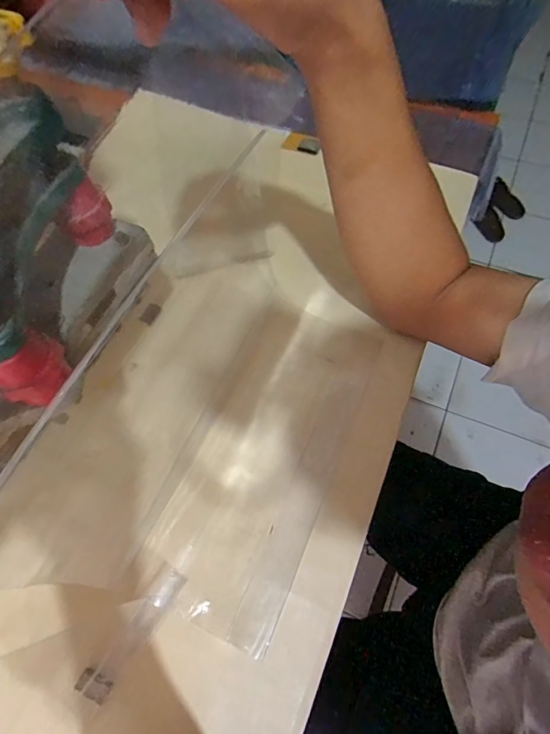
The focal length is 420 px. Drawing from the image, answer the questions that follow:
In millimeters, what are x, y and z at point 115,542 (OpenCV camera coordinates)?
(-125, 137, 325)

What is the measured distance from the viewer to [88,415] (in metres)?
0.37

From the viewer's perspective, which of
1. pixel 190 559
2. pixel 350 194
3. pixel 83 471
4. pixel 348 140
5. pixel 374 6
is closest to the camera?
pixel 374 6

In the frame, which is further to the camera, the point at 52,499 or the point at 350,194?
the point at 52,499

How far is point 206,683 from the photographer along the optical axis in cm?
27.6

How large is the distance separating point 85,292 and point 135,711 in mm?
278

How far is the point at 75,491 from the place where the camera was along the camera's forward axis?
34.4cm

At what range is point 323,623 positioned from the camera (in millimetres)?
295

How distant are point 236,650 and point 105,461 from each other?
177 mm

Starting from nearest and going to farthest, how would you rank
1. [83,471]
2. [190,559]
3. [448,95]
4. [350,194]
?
[350,194] → [190,559] → [83,471] → [448,95]

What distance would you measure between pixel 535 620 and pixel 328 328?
1.192 feet

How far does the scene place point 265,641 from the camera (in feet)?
0.94

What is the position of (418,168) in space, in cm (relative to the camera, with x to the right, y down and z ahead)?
(9.4, -12.9, 27.1)

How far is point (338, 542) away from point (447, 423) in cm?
107.0

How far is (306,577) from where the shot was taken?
0.31 metres

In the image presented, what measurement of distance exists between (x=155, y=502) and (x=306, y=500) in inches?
4.82

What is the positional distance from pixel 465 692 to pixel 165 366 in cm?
45.7

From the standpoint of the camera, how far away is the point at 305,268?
1.445ft

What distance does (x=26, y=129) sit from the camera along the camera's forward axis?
21.3 centimetres

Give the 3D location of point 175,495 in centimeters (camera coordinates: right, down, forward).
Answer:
(-8.0, 10.4, 33.6)

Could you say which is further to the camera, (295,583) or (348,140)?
(295,583)

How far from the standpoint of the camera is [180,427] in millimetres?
362

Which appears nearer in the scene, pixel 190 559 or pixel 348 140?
pixel 348 140
